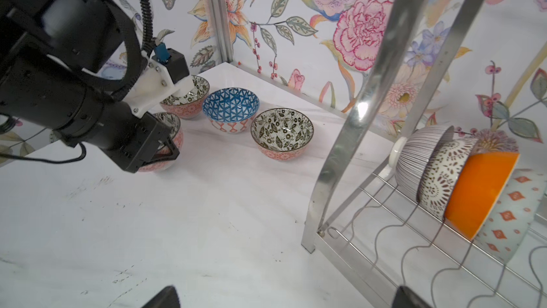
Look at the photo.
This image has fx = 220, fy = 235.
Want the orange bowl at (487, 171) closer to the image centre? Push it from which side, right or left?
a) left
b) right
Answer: b
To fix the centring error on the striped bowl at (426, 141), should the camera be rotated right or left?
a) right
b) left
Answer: a
